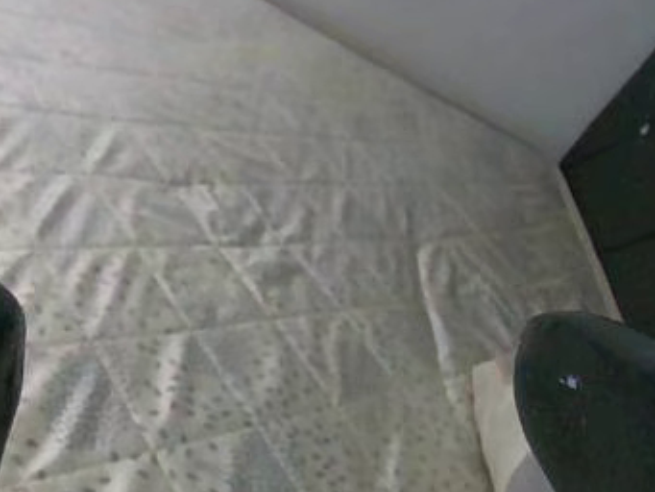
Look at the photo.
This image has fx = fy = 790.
Operator: Say the depth of pixel (636, 467). Use cm. A rough figure will do.
Robot: around 8 cm
Operator: depth check: pixel (41, 152) beyond pixel (275, 175)? Write 1 for yes and 0 for no.
Robot: 0
Operator: From where this photo was taken, how far away is pixel (329, 314)? Use cm. A rough figure will do.
Robot: around 77 cm
Operator: What distance separates pixel (102, 368) from the camera? Use cm. A rough figure will do.
Robot: around 56 cm
Operator: Okay, pixel (93, 24) versus pixel (87, 339): which one's closer to the camera?
Robot: pixel (87, 339)
Operator: how far between pixel (87, 339) and pixel (329, 314)
Use cm. A rough figure will do.
Robot: around 27 cm
Operator: Taking depth into account, what's the distance between pixel (636, 467) and pixel (275, 175)? Use cm. A rough figure will do.
Robot: around 85 cm
